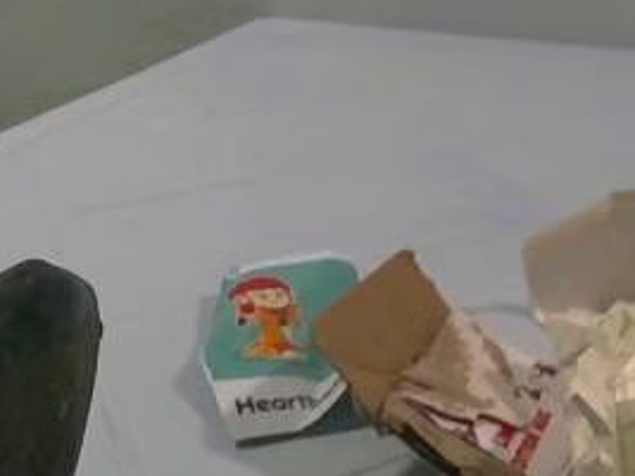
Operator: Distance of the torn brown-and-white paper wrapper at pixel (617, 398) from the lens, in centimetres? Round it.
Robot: 25 centimetres.
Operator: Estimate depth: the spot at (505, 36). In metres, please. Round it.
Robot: 0.87 metres.
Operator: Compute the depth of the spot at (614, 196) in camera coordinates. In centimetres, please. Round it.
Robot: 32 centimetres.
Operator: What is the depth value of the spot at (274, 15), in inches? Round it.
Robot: 35 inches.
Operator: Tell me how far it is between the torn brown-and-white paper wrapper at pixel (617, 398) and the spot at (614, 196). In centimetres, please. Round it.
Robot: 9 centimetres.
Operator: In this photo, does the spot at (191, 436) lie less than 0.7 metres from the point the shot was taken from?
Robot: Yes.
